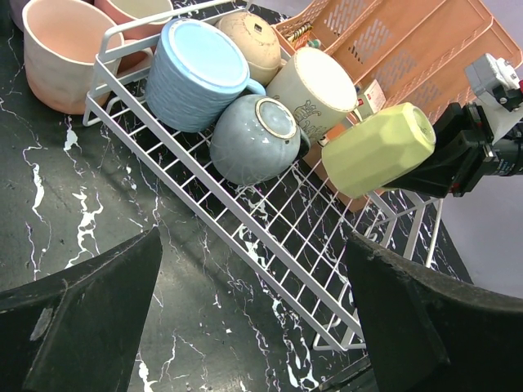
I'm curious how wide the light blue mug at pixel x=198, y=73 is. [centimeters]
11.9cm.
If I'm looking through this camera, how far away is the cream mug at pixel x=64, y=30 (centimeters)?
33.7cm.
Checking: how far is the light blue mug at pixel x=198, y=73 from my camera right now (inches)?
12.4in.
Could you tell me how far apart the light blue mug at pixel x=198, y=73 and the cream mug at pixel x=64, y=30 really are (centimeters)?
16.0cm.
